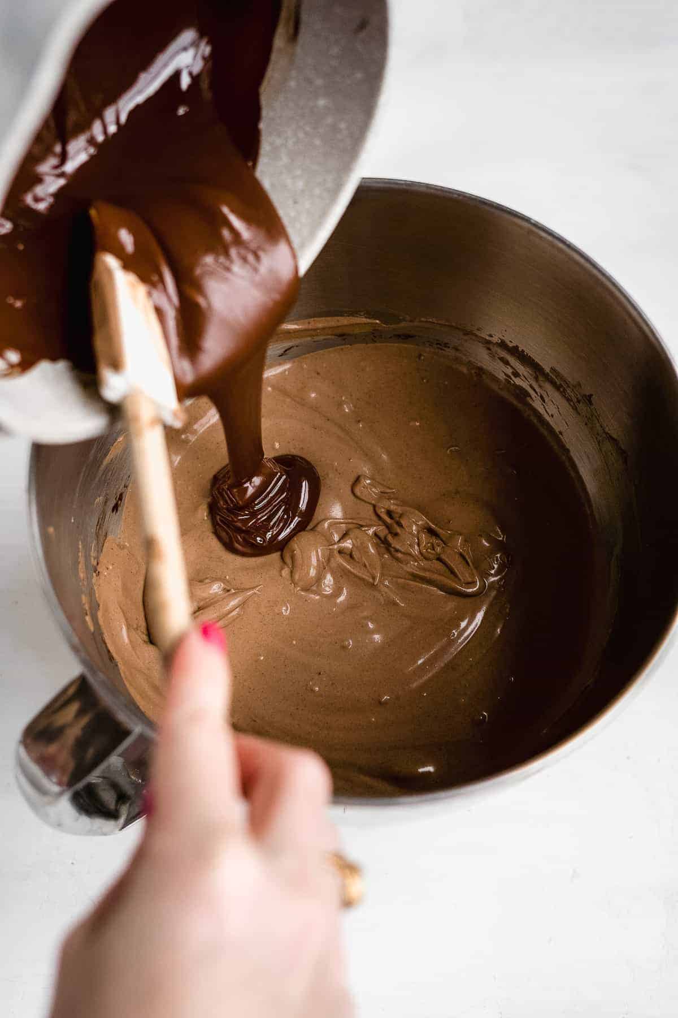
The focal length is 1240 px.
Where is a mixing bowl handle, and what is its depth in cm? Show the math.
Position in the image: (81, 764)
Opposite edges: (57, 693), (110, 832)
Apparent size = sqrt((110 - 57)^2 + (832 - 693)^2) = 149 px
True size ≈ 4.9 cm
Distance = focal length * true size / apparent size = 1240 * 4.9 / 149 = 40.8 cm
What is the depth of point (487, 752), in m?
0.538
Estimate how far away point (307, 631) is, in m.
0.573
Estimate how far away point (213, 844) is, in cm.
32.4
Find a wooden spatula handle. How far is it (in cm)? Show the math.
Position in the image: (157, 524)
Opposite edges: (139, 392), (172, 646)
Apparent size = sqrt((172 - 139)^2 + (646 - 392)^2) = 256 px
True size ≈ 8.0 cm
Distance = focal length * true size / apparent size = 1240 * 8.0 / 256 = 38.8 cm
